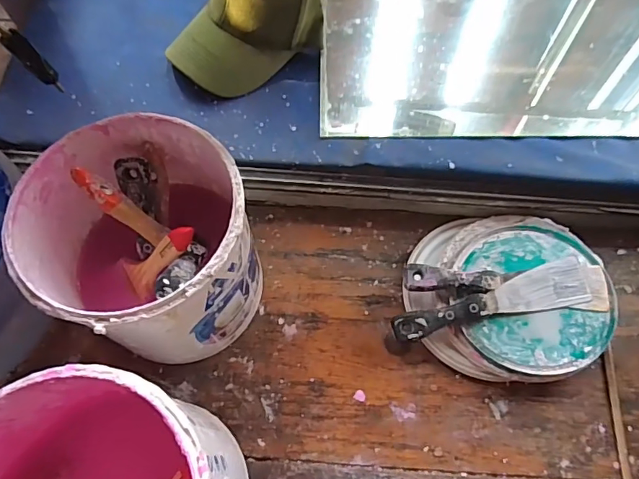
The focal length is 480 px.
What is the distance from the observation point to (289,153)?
1.797 feet

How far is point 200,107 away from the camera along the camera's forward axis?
1.952 feet

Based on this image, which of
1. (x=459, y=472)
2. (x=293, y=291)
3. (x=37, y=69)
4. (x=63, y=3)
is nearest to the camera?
(x=37, y=69)

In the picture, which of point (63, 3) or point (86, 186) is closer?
point (86, 186)

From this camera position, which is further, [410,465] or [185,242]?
[410,465]

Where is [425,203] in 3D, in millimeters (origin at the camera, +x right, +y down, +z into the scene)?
(119, -41, 536)

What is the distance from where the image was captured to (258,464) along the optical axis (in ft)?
1.501

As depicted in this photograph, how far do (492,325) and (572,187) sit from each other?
17.8 centimetres

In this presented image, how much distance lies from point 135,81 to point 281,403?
0.441 meters

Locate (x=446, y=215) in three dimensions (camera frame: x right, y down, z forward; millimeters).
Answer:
(148, -28, 555)

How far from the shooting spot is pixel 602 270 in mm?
493

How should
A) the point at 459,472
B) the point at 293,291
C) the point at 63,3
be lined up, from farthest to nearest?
the point at 63,3 → the point at 293,291 → the point at 459,472

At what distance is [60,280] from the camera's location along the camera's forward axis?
1.379 feet

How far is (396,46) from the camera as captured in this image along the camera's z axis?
3.079 ft

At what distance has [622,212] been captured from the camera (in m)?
0.517

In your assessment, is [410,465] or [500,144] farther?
[500,144]

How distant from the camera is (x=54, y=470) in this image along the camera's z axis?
15.04 inches

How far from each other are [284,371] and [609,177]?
1.327 ft

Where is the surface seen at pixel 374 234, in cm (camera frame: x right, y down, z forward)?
(6.5, -0.6, 55.9)

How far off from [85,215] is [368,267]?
0.303m

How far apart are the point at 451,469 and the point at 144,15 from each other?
2.201 ft

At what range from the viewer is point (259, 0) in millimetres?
559

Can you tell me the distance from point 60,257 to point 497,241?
0.443m
